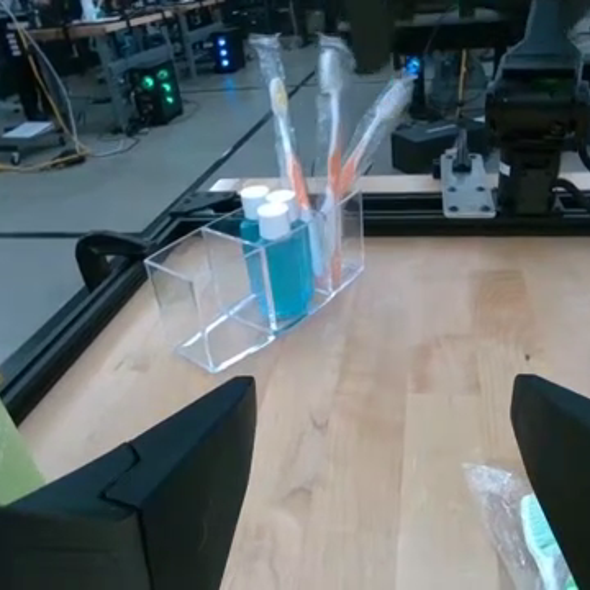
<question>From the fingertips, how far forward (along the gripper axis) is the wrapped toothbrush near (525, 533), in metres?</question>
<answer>about 0.105 metres</answer>
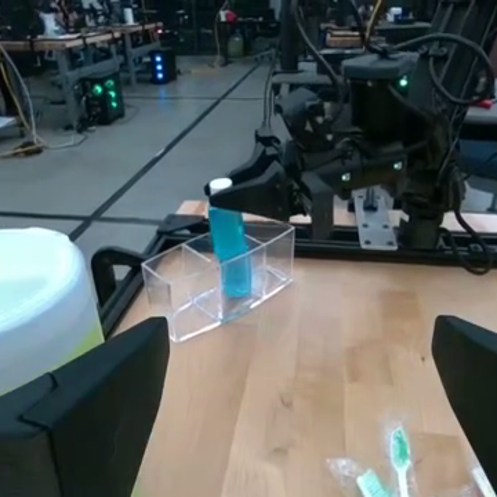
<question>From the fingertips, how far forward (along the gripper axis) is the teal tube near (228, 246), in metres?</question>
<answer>about 0.369 metres</answer>
